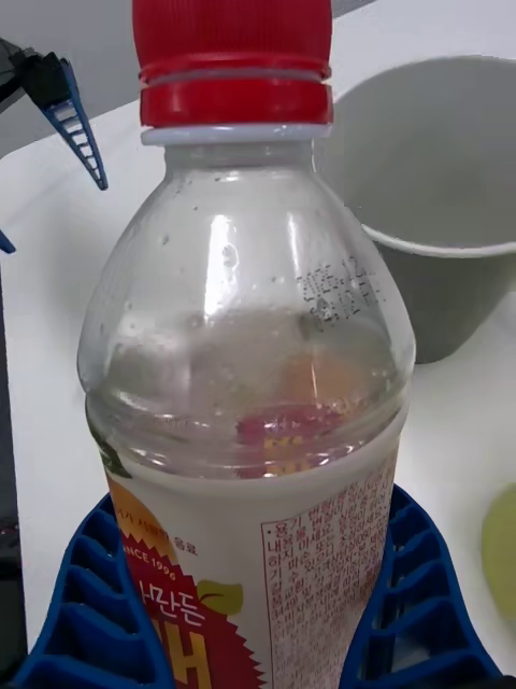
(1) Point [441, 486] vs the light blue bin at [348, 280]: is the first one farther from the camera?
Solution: light blue bin not visible
(2) Depth estimate for the gray bin at [435, 253], please. (in mm) Just the number.
Solution: 259
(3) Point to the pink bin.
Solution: not in the image
(4) Of point [65, 52] and point [22, 380], which one is farther from the camera?
Solution: point [65, 52]
